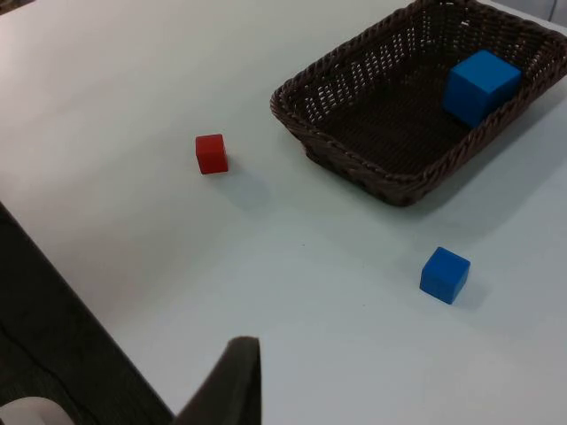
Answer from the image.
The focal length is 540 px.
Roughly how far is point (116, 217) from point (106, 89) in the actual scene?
Approximately 23.1 centimetres.
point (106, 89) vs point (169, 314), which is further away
Point (106, 89) is further.
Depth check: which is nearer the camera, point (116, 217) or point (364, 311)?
Point (364, 311) sits closer.
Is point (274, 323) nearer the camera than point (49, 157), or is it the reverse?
Point (274, 323) is nearer.
